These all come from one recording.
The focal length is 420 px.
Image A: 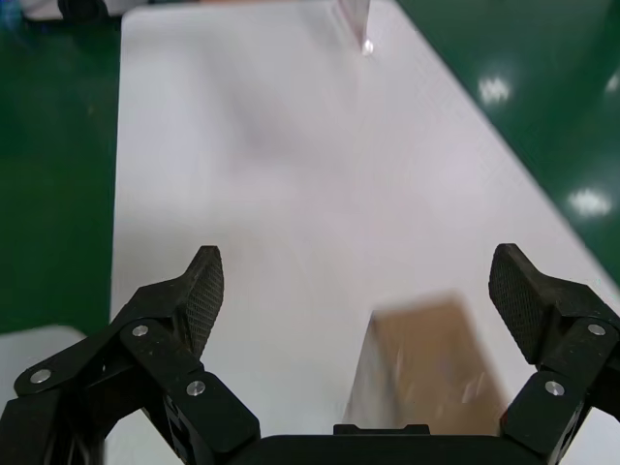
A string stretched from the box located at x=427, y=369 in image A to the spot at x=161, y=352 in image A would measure 5.8 inches.
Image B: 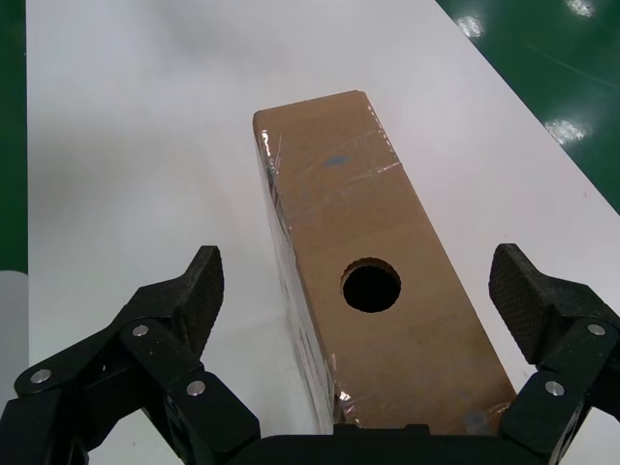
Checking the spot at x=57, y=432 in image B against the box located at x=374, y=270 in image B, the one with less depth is the spot at x=57, y=432 in image B.
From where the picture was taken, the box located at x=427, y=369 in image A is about 8.0 inches away.
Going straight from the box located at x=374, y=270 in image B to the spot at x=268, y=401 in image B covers 8.8 inches.
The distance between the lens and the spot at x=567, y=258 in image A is 18.9 inches.
